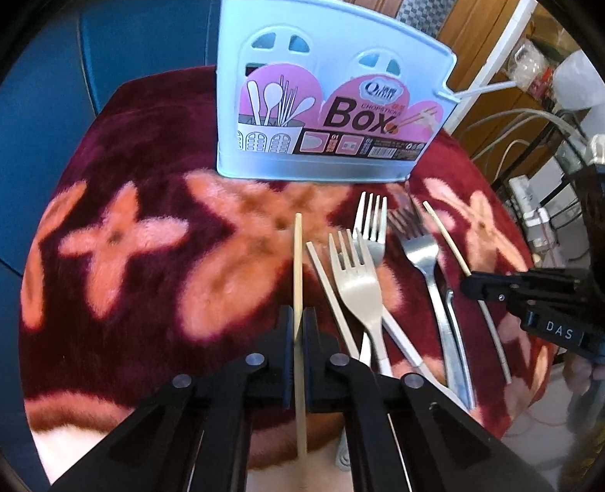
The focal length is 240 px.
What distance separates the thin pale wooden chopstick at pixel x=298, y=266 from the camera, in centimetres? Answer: 14.4 centimetres
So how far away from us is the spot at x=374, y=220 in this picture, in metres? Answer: 0.172 metres
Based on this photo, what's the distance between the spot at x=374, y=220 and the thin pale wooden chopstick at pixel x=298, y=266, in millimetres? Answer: 71 millimetres
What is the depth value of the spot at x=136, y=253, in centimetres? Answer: 12.4 centimetres
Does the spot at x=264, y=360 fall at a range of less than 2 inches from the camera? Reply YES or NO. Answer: NO
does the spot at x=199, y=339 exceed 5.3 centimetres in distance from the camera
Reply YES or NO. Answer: YES
